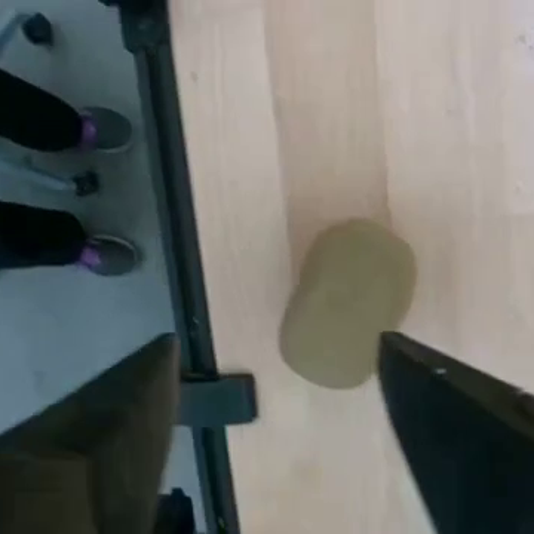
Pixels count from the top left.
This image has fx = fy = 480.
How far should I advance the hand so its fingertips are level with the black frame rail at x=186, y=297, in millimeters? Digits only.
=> 135
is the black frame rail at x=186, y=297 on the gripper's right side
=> no
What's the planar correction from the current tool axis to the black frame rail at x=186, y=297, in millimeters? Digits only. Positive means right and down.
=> -34, 47
